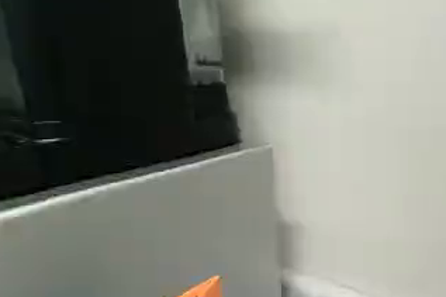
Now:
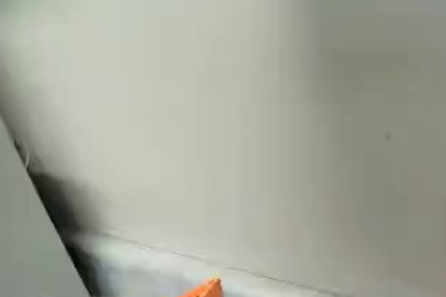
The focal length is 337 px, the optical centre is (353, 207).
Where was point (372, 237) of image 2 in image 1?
out of view
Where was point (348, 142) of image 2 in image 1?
out of view
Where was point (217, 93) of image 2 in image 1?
out of view
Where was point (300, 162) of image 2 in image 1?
out of view
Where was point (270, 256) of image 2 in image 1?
out of view
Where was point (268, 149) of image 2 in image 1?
out of view
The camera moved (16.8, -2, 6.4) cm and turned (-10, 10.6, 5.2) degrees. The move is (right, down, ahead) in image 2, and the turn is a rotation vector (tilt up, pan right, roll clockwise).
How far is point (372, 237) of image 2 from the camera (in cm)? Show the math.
Match in image 1: out of view, so can't triangulate
Estimated depth ≈ 34.9 cm
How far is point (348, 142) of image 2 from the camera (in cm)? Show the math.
Match in image 1: out of view, so can't triangulate
Estimated depth ≈ 30.6 cm
